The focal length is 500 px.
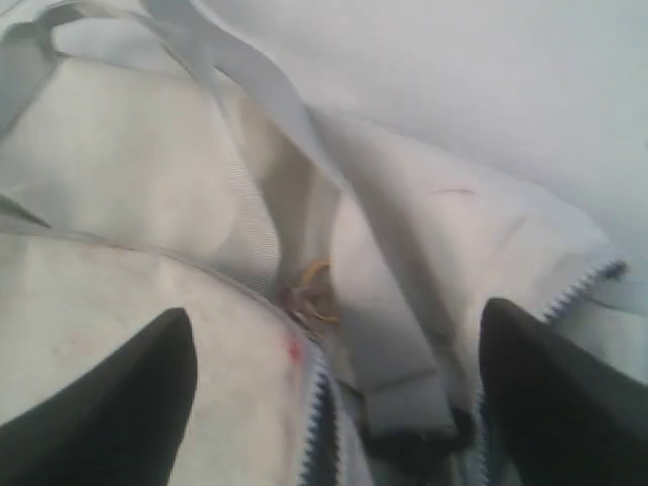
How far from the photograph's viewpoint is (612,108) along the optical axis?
244 mm

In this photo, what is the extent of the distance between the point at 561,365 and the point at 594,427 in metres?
0.014

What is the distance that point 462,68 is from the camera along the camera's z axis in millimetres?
270

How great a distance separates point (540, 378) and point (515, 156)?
0.610ft

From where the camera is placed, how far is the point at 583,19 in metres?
0.253

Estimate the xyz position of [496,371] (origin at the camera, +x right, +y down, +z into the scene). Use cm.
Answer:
(3.8, 3.3, 10.9)

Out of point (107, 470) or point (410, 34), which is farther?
point (410, 34)

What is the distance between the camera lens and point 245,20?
30.9cm

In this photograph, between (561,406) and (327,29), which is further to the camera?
(327,29)

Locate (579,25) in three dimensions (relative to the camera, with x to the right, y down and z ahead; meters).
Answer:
(0.129, -0.098, 0.253)

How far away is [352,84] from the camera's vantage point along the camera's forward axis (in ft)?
0.935

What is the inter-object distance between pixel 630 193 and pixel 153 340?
0.745 feet

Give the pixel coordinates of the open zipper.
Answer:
(321,404)

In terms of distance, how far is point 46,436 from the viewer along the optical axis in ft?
0.229

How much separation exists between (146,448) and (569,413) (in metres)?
0.074

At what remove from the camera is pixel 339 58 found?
0.947 ft

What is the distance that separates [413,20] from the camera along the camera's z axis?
281 mm
